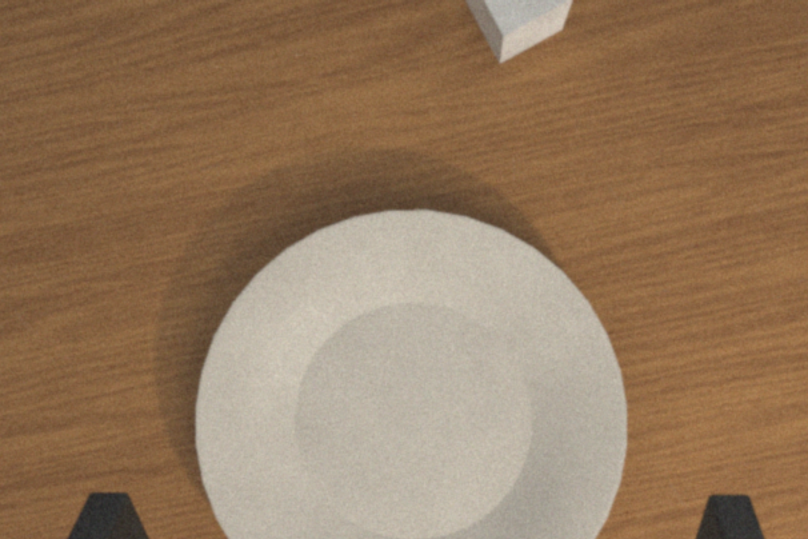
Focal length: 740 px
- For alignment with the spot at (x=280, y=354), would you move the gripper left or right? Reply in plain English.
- Compared with the jaws, the spot at (x=280, y=354) is off to the left.
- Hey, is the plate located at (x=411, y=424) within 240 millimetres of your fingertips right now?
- No
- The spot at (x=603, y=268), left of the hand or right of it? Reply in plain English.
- Measured against the claw, the spot at (x=603, y=268) lies right.
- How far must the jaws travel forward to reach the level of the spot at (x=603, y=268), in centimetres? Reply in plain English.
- Along the tool axis, the spot at (x=603, y=268) sits beyond the tool tip by 28.5 centimetres.
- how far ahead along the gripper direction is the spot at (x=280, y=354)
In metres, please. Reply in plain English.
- Ignoring sideways offset, the spot at (x=280, y=354) is ahead of the fingertips along the tool axis by 0.245 metres.
